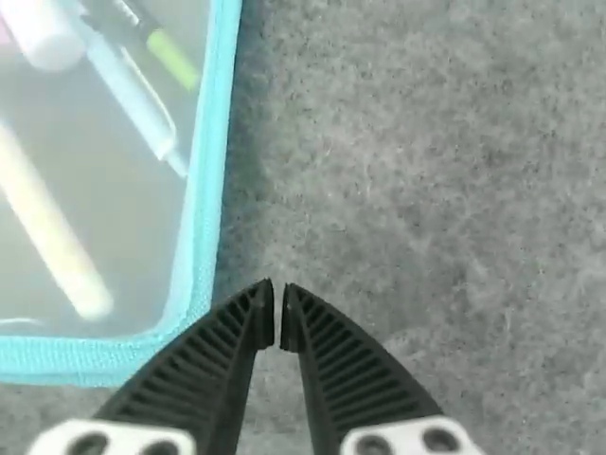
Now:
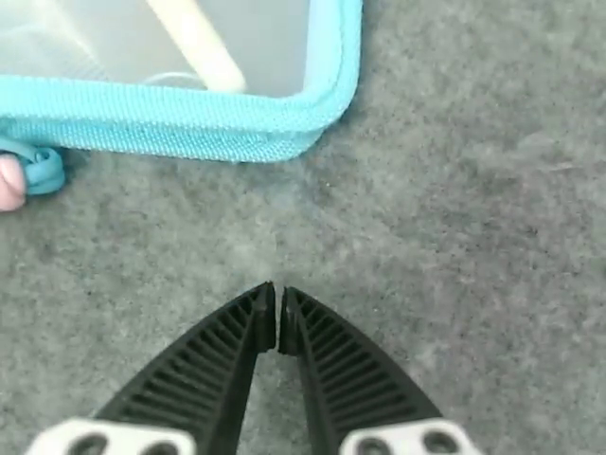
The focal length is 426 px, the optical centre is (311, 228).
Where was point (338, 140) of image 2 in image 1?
hidden
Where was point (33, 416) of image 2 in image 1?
out of view
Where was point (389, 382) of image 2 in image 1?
on the gripper
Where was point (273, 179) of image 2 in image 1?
hidden
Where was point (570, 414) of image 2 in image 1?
out of view
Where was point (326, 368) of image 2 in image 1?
on the gripper
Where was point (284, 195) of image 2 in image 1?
hidden
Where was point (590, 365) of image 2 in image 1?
out of view
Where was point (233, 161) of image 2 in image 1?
hidden
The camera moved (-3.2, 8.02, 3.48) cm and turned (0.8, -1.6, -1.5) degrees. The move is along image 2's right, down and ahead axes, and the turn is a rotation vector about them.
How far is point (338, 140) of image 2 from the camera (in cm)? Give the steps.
In image 1: hidden, so can't triangulate
Depth by eye ≈ 14.3 cm
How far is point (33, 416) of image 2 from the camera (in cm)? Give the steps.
In image 1: out of view, so can't triangulate
Depth by eye ≈ 12.8 cm
